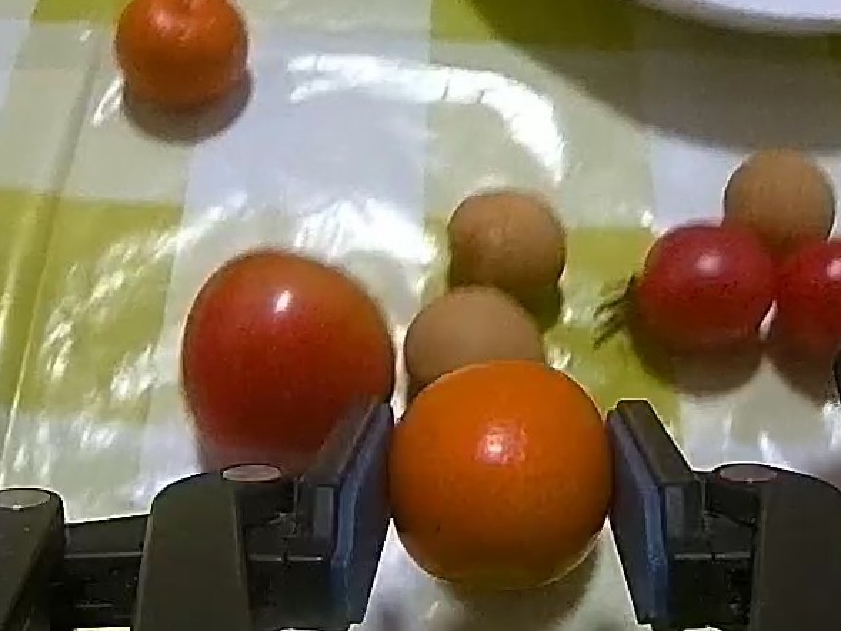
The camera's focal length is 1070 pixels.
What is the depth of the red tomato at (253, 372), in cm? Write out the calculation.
Actual size ≈ 3.9 cm
Opposite edges: (192, 422), (360, 287)
Size in the image = √((360 - 192)² + (422 - 287)²) = 216 px
Distance from the camera = focal length × actual size / size in the image = 1070 × 3.9 / 216 = 19.3 cm
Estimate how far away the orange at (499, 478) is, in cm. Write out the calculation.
Actual size ≈ 3.0 cm
Opposite edges: (499, 361), (499, 588)
Size in the image = 588 - 361 = 227 px
Distance from the camera = focal length × actual size / size in the image = 1070 × 3.0 / 227 = 14.1 cm
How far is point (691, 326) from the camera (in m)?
0.218
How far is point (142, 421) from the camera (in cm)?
20.5
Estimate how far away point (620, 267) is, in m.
0.242
